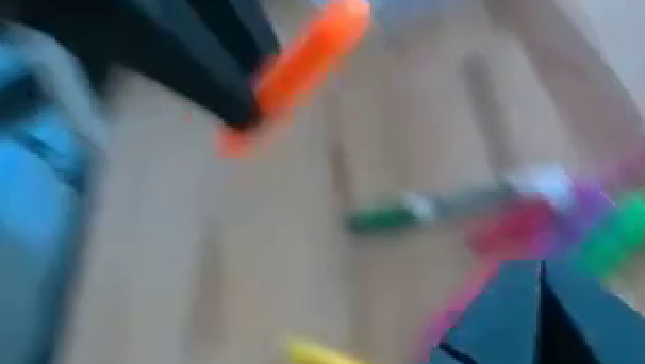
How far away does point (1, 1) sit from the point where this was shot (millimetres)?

199 millimetres

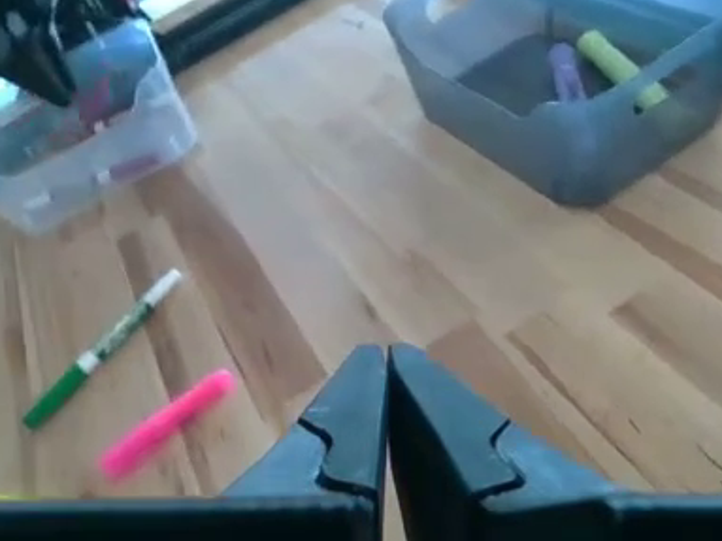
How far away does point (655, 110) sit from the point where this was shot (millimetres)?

327 millimetres

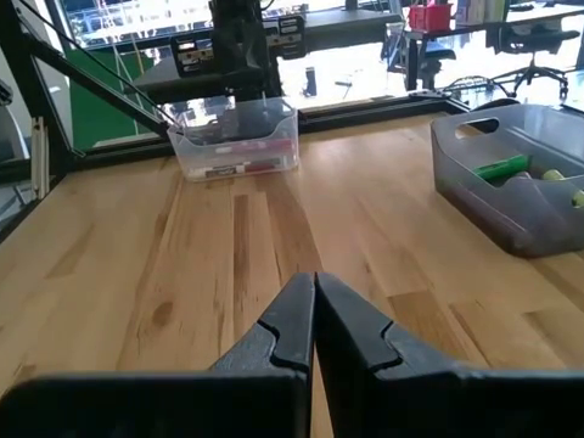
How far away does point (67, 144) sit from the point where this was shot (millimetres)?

697 millimetres

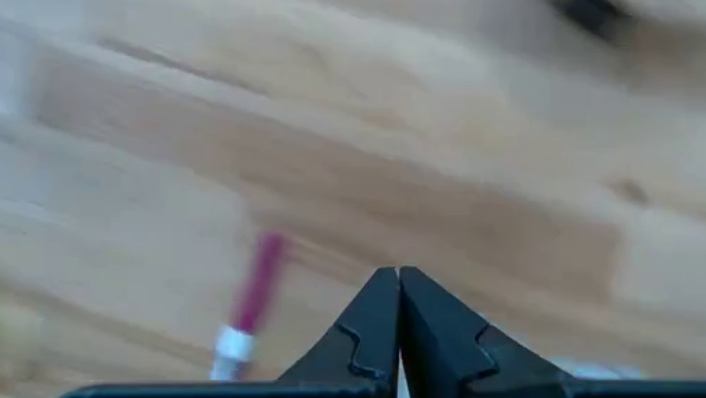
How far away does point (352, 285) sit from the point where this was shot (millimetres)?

211 millimetres

